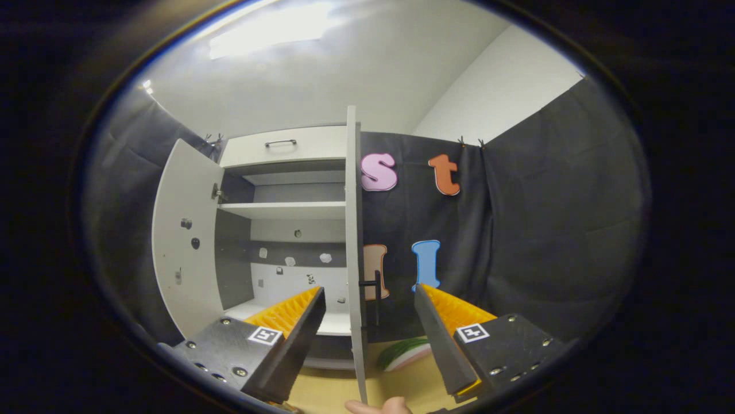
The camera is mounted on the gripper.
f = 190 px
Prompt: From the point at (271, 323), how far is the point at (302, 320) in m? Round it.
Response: approx 0.02m

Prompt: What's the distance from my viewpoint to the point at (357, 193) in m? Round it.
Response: Somewhere near 0.51m.

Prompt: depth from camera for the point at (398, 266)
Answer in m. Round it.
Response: Maybe 0.83m.

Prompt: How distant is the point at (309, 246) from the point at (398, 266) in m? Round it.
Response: My estimate is 0.42m.

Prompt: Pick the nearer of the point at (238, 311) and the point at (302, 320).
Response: The point at (302, 320).

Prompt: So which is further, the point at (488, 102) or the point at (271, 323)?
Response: The point at (488, 102) lies farther out.

